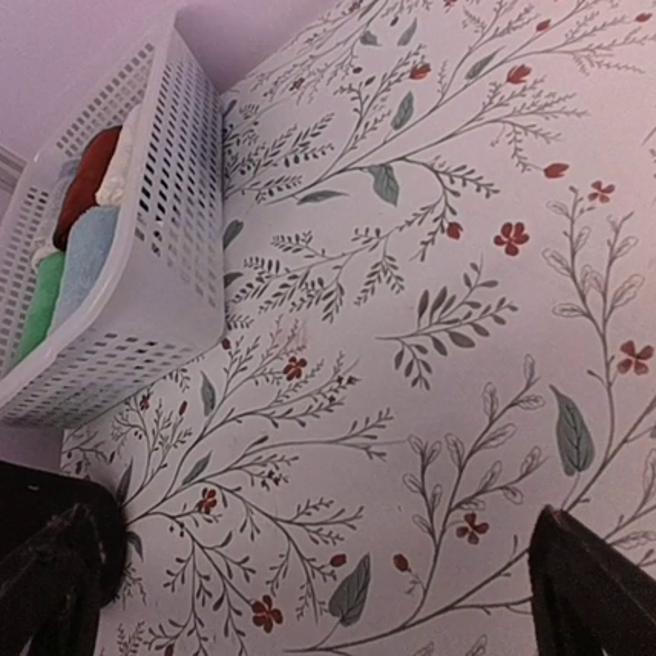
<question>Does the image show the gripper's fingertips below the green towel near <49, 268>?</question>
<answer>Yes.</answer>
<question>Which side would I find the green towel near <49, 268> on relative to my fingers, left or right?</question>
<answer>The green towel near <49, 268> is positioned to the gripper's left.</answer>
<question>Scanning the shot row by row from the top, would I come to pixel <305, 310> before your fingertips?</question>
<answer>Yes.</answer>
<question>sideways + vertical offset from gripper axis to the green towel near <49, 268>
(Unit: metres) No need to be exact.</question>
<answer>The in-plane displacement from the gripper axis to the green towel near <49, 268> amounts to 0.22 metres left and 0.08 metres down.</answer>
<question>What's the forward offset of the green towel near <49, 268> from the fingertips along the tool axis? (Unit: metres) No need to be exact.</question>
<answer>The remaining forward travel before the fingers are even with the green towel near <49, 268> is 0.30 metres.</answer>
